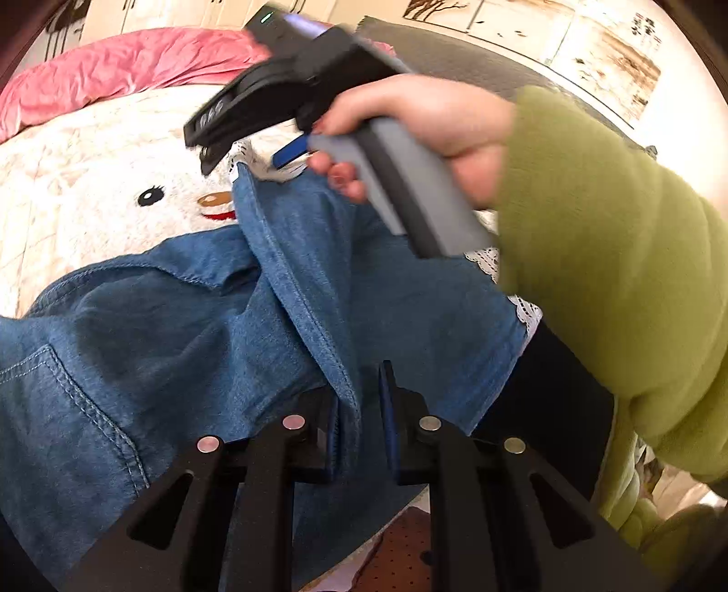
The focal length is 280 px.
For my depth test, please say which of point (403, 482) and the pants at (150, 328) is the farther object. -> The pants at (150, 328) is the more distant one.
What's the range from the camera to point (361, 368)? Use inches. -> The camera is 5 inches from point (361, 368).
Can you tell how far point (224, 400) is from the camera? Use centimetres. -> The camera is 10 centimetres from point (224, 400).
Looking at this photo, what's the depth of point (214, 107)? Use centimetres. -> About 12 centimetres from the camera.
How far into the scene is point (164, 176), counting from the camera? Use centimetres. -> It's roughly 19 centimetres from the lens.
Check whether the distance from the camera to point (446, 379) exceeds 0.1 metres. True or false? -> True
